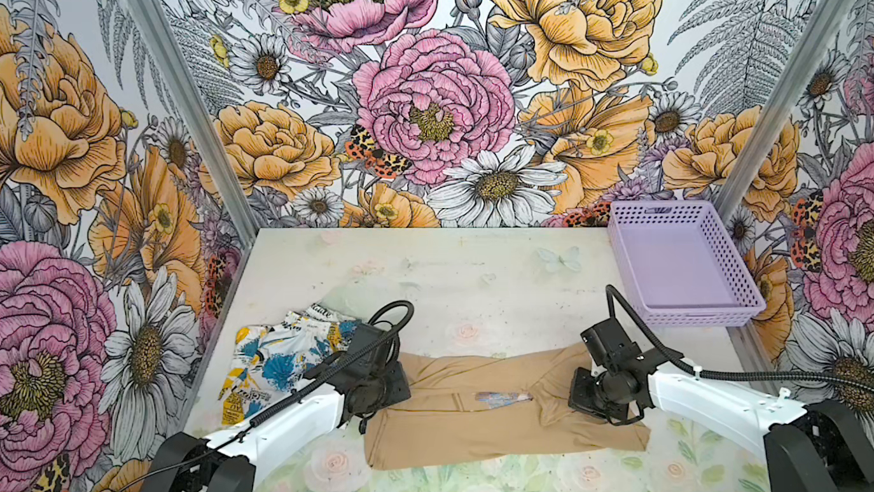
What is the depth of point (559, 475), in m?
0.856
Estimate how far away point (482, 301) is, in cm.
111.4
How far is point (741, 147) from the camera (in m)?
1.094
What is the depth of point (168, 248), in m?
0.934
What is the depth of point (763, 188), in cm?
107.7
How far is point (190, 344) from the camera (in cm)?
100.8
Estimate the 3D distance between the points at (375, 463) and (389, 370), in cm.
17.6
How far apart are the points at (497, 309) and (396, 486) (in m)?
0.430
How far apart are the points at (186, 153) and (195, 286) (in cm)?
27.9
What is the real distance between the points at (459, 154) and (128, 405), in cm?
79.9
